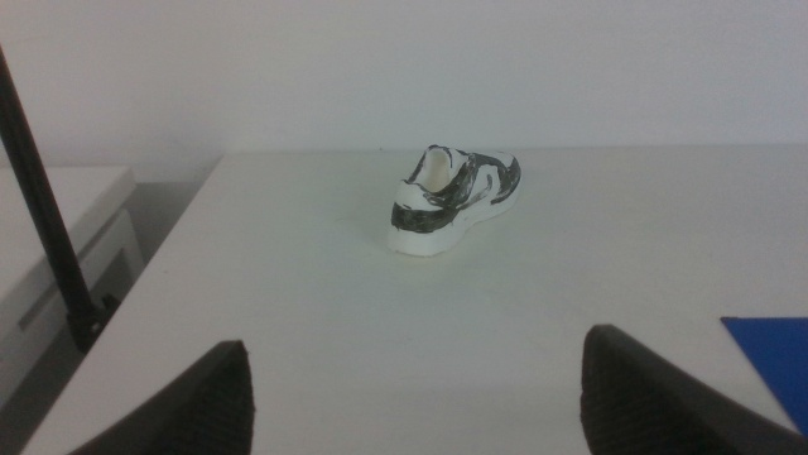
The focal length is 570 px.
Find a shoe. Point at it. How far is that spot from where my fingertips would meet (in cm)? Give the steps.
Where the fingertips would meet: at (428, 367), depth ≈ 11.9 cm
Shoe: at (451, 200), depth ≈ 43.9 cm
Forward = object depth - fingertip depth = 43.9 - 11.9 = 32.0 cm
Right of the fingertips ≈ 2.8 cm
Down from the fingertips ≈ -5.2 cm
Straight-line distance = √(forward² + right² + down²) = √(32.0² + 2.8² + (-5.2)²) = 32.5 cm
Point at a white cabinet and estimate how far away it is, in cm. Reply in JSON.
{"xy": [46, 276], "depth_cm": 45.5}
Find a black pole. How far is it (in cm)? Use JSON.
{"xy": [46, 207], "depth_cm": 41.1}
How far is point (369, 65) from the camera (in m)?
0.590
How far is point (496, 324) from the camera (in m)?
0.369
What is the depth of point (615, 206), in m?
0.505
